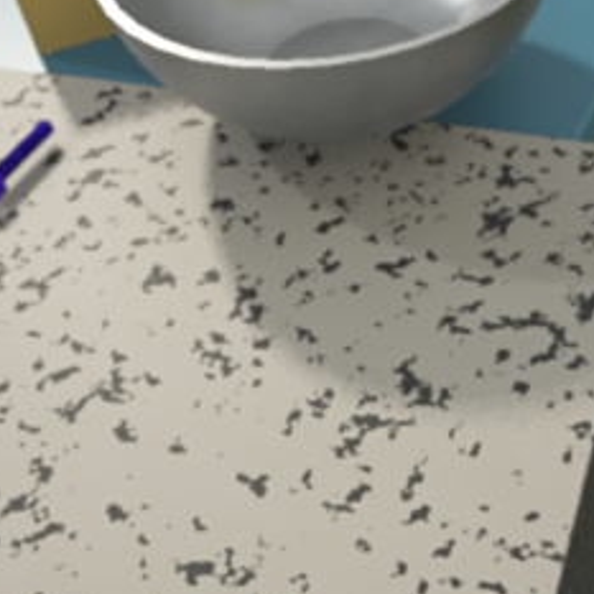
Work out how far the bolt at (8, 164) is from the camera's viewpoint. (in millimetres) 375mm
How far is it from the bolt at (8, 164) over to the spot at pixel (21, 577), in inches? 6.2in
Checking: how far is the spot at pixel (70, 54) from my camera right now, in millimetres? 433mm
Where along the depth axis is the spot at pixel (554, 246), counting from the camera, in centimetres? 31.9cm
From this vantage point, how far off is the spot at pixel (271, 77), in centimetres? 30.7cm
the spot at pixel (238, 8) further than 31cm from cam yes
